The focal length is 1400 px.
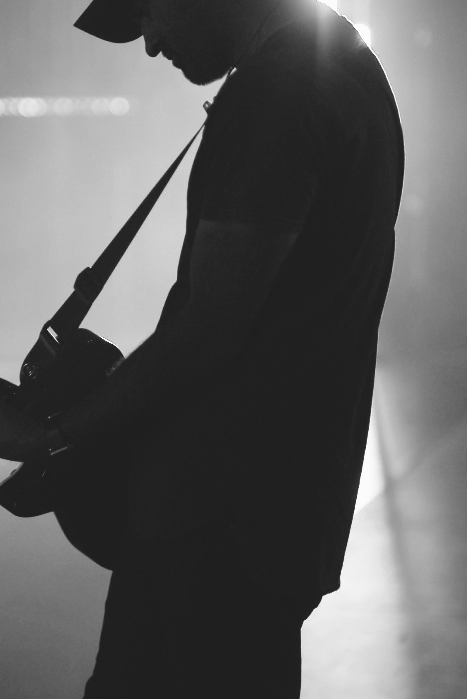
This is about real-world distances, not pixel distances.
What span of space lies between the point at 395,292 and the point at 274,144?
8.59 m

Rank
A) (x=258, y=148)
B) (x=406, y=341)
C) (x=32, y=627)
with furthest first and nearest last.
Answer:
(x=406, y=341) → (x=32, y=627) → (x=258, y=148)

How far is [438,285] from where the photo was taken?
9.82 metres

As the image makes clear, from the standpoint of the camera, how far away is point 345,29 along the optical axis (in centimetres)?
161

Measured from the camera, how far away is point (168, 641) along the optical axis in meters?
1.61

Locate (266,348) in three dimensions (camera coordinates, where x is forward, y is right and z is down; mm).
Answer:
(1553, 36, -1)

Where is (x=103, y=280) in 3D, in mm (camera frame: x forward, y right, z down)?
(1814, -169, -89)

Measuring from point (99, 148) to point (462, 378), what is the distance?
11.3 ft

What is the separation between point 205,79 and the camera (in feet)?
5.54

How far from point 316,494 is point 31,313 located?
8.21m

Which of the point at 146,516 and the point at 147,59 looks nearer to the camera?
the point at 146,516

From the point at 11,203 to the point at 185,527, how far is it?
325 inches

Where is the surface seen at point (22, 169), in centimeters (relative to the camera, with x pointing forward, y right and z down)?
(966, -146, -124)

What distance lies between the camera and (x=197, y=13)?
1.62m

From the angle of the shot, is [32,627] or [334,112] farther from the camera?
[32,627]

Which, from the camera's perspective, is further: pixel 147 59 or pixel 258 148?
pixel 147 59

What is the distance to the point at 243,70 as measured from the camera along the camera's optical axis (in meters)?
1.53

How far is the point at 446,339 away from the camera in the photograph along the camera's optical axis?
9.26 metres

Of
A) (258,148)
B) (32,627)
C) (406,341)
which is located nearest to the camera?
(258,148)

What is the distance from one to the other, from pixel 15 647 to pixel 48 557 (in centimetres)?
89

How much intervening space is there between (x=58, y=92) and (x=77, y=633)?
6.47 meters

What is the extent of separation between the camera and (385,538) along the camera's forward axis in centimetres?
450

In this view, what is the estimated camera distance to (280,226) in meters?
1.47
